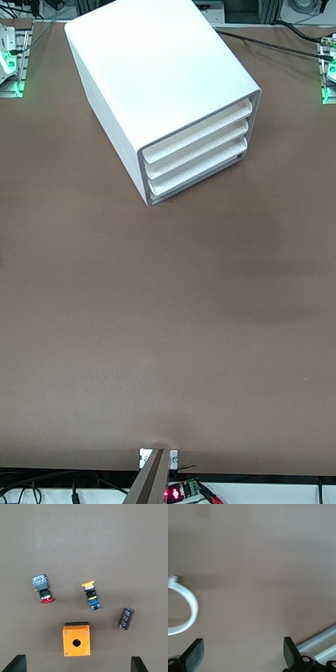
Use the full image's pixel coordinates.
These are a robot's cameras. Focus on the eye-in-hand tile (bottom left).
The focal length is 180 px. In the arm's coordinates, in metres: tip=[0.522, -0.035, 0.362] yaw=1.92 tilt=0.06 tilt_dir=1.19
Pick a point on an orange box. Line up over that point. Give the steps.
Orange box: pixel (76, 639)
Where the gripper would land: (81, 596)
Error right in the picture: about -0.018 m
Error up in the picture: about -0.117 m
Picture right, in the arm's axes = (cos(yaw), sin(yaw)) = (cos(1.92), sin(1.92)) = (-0.342, 0.940)
Picture up, in the arm's axes = (-sin(yaw), cos(yaw)) = (-0.940, -0.342)
Move = error right * picture right + error up * picture up = -0.018 * (-0.342, 0.940) + (-0.117) * (-0.940, -0.342) = (0.116, 0.023) m
Goal = tip + move = (0.522, -0.035) + (0.116, 0.023) = (0.638, -0.012) m
Distance to move = sqrt(0.116^2 + 0.023^2) = 0.118 m
Lined up to begin with (within 0.02 m)? 0.118 >= 0.02, so no
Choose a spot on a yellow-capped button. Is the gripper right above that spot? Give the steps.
Yellow-capped button: pixel (92, 596)
Where the gripper would land: (81, 596)
Error right in the picture: about 0.029 m
Error up in the picture: about 0.004 m
Picture right, in the arm's axes = (cos(yaw), sin(yaw)) = (cos(1.92), sin(1.92)) = (-0.342, 0.940)
Picture up, in the arm's axes = (-sin(yaw), cos(yaw)) = (-0.940, -0.342)
Move = error right * picture right + error up * picture up = 0.029 * (-0.342, 0.940) + 0.004 * (-0.940, -0.342) = (-0.014, 0.026) m
Goal = tip + move = (0.522, -0.035) + (-0.014, 0.026) = (0.508, -0.009) m
Distance to move = sqrt((-0.014)^2 + 0.026^2) = 0.030 m
Lined up (within 0.02 m)? 0.030 >= 0.02, so no
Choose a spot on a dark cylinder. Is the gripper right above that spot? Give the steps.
Dark cylinder: pixel (126, 618)
Where the gripper would land: (81, 596)
Error right in the picture: about 0.129 m
Error up in the picture: about -0.063 m
Picture right, in the arm's axes = (cos(yaw), sin(yaw)) = (cos(1.92), sin(1.92)) = (-0.342, 0.940)
Picture up, in the arm's axes = (-sin(yaw), cos(yaw)) = (-0.940, -0.342)
Move = error right * picture right + error up * picture up = 0.129 * (-0.342, 0.940) + (-0.063) * (-0.940, -0.342) = (0.015, 0.143) m
Goal = tip + move = (0.522, -0.035) + (0.015, 0.143) = (0.537, 0.108) m
Distance to move = sqrt(0.015^2 + 0.143^2) = 0.144 m
Lined up (within 0.02 m)? 0.144 >= 0.02, so no
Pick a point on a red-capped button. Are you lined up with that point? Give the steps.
Red-capped button: pixel (42, 590)
Where the gripper would land: (81, 596)
Error right in the picture: about -0.106 m
Error up in the picture: about 0.024 m
Picture right, in the arm's axes = (cos(yaw), sin(yaw)) = (cos(1.92), sin(1.92)) = (-0.342, 0.940)
Picture up, in the arm's axes = (-sin(yaw), cos(yaw)) = (-0.940, -0.342)
Move = error right * picture right + error up * picture up = -0.106 * (-0.342, 0.940) + 0.024 * (-0.940, -0.342) = (0.014, -0.108) m
Goal = tip + move = (0.522, -0.035) + (0.014, -0.108) = (0.536, -0.143) m
Distance to move = sqrt(0.014^2 + (-0.108)^2) = 0.109 m
Lined up (within 0.02 m)? 0.109 >= 0.02, so no
